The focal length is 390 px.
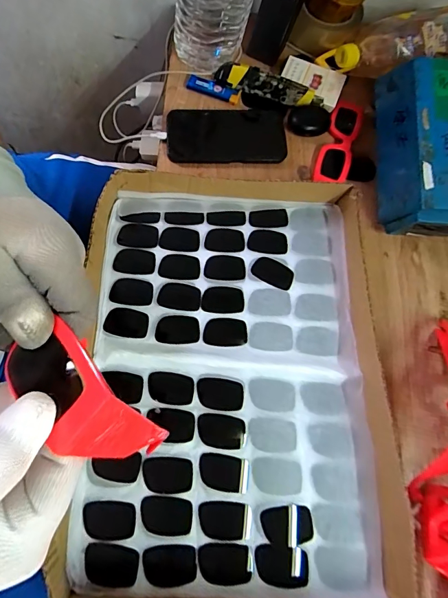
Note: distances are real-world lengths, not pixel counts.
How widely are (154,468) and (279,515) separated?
0.426 ft

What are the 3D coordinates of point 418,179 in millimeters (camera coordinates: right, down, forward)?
(216, -143, 453)

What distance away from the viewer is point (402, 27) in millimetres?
498

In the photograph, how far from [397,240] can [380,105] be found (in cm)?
17.9

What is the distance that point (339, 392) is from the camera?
48.2 cm

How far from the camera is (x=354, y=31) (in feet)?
1.744

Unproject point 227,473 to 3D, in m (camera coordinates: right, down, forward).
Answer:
(-0.004, 0.161, 0.452)

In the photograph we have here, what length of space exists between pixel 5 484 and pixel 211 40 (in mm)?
538

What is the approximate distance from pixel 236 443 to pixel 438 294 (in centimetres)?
31.2

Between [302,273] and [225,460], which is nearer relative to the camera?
[225,460]

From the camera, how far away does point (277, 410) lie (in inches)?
18.52

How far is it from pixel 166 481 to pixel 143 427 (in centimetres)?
22.2

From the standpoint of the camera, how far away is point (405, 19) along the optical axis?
0.487 m

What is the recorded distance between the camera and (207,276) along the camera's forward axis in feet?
1.556

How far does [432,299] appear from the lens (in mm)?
541

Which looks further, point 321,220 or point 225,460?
point 321,220

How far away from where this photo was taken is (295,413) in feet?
1.551

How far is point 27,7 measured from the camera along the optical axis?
1.774 ft

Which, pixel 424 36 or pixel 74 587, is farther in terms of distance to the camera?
pixel 424 36

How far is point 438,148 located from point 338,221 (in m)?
0.134

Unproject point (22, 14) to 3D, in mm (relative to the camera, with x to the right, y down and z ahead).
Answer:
(-366, -518, 557)
